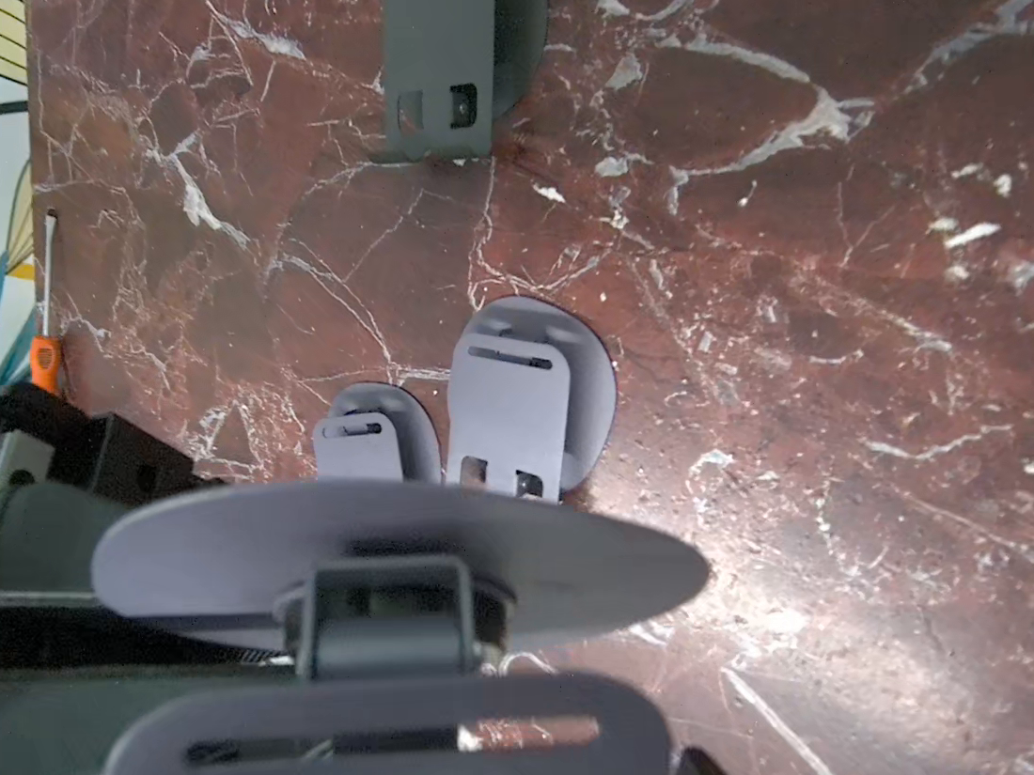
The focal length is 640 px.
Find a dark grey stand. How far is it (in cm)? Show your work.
Pixel: (455, 42)
Opposite edges: (383, 31), (546, 33)
Apparent span = √((546 − 383)² + (33 − 31)²) = 163 px
Real span ≈ 7.2 cm
Distance from the camera = focal length × real span / apparent span = 640 × 7.2 / 163 = 28.3 cm
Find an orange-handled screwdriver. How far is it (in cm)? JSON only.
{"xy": [46, 336], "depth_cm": 54.1}
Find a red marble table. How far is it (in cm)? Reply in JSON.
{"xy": [965, 354], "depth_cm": 20.1}
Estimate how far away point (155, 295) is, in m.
0.45
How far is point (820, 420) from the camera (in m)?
0.23
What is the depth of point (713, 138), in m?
0.23
